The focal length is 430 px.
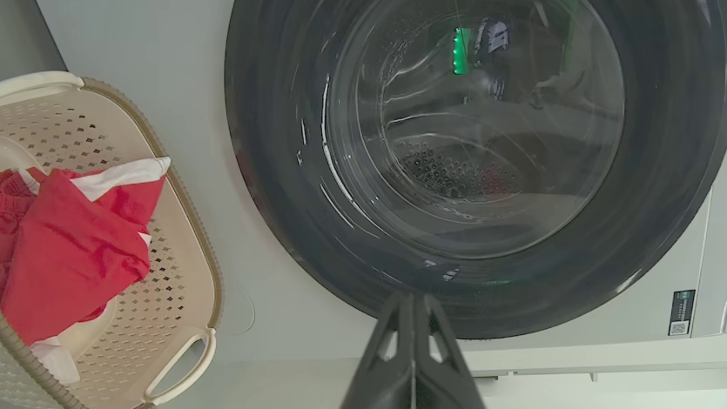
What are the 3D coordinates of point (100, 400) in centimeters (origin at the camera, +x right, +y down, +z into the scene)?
(-23.2, 17.4, 38.9)

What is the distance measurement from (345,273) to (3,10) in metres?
0.427

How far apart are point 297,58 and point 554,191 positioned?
0.279 m

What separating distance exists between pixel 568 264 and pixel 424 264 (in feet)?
0.481

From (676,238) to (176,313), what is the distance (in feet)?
1.659

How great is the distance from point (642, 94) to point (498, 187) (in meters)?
0.157

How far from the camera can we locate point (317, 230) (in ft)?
1.485

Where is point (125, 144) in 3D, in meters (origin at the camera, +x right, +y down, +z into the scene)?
(-0.224, -0.057, 0.435)

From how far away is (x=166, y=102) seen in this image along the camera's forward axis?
476mm

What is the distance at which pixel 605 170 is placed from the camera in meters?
0.386

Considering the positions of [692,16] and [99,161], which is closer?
[692,16]

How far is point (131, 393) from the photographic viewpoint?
1.280ft

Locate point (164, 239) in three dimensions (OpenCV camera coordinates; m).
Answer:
(-0.212, 0.039, 0.484)

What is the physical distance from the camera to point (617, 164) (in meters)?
0.377

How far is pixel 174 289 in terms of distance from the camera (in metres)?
0.472

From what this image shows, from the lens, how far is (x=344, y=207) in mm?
447

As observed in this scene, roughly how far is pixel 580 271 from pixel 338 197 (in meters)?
0.256

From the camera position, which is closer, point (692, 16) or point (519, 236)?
point (692, 16)

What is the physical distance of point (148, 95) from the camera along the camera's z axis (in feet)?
1.567

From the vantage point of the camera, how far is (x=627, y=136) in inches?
14.64
